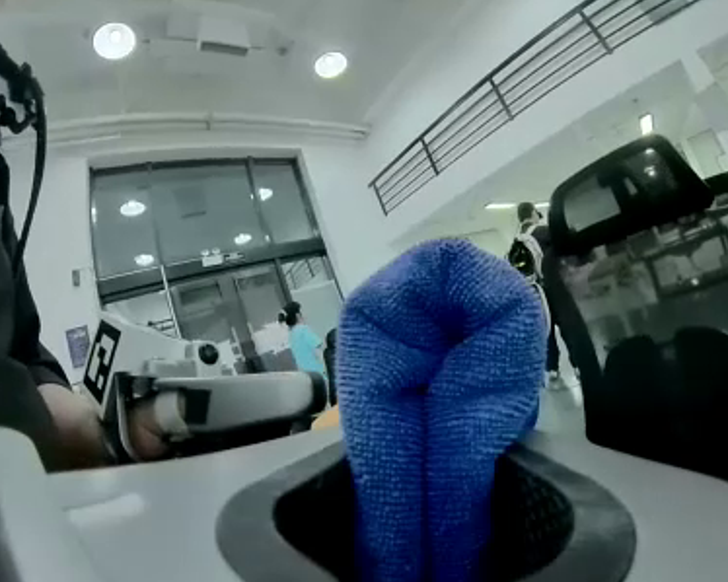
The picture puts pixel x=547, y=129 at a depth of 2.87 meters.
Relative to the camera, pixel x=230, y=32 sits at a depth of 2.94 meters.
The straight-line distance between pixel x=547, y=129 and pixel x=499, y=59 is 1.34 meters.
